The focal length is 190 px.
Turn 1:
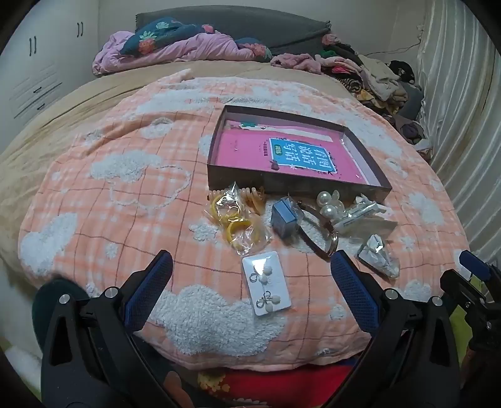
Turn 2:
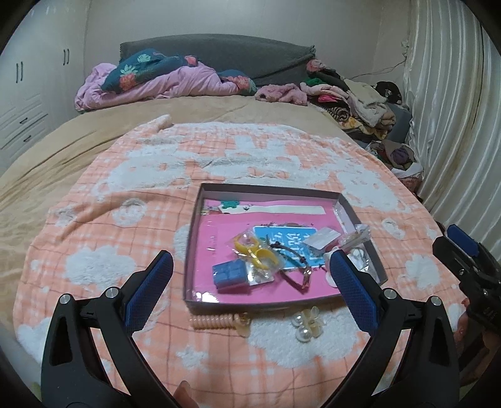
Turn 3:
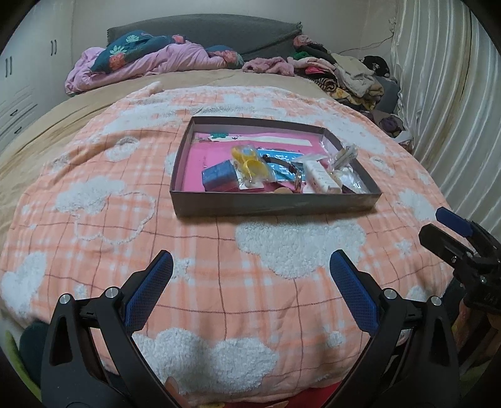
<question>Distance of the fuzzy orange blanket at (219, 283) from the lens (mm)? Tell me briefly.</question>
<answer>The depth is 177 mm.</answer>
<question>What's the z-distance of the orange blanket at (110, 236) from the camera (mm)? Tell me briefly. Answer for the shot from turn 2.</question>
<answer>Around 274 mm.</answer>
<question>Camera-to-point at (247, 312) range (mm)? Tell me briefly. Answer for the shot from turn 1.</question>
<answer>The point at (247, 312) sits about 177 mm away.</answer>
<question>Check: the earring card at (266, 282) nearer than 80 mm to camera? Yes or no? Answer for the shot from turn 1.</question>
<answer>no</answer>
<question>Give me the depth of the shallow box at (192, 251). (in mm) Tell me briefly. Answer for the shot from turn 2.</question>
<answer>Estimated at 266 mm.</answer>
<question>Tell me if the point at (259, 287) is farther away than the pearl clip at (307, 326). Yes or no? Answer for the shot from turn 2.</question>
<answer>yes</answer>
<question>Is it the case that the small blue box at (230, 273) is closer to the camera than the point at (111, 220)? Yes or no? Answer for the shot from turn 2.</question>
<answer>yes</answer>
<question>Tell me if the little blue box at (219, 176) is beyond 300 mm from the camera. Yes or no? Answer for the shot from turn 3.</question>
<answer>no</answer>
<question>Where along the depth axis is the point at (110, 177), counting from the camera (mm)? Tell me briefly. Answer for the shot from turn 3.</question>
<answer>About 255 mm from the camera.</answer>
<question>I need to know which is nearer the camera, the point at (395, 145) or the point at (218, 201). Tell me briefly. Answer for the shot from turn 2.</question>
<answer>I'd say the point at (218, 201).</answer>
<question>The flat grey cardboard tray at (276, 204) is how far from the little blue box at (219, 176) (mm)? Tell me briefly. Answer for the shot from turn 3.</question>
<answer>They're about 76 mm apart.</answer>
